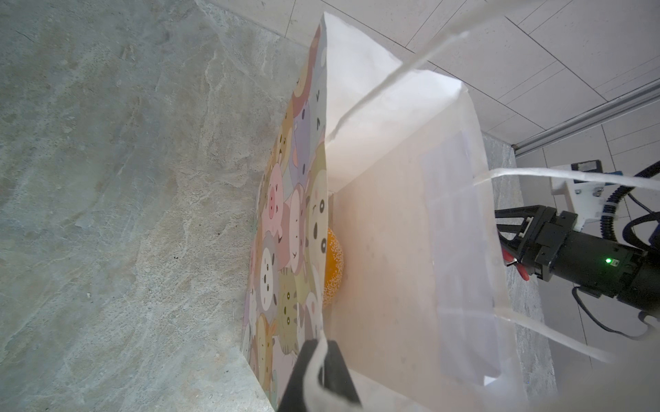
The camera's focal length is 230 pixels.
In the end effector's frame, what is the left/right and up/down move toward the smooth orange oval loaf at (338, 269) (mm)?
25 to the right, 112 down
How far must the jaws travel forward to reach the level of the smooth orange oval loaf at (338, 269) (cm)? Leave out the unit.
18.3
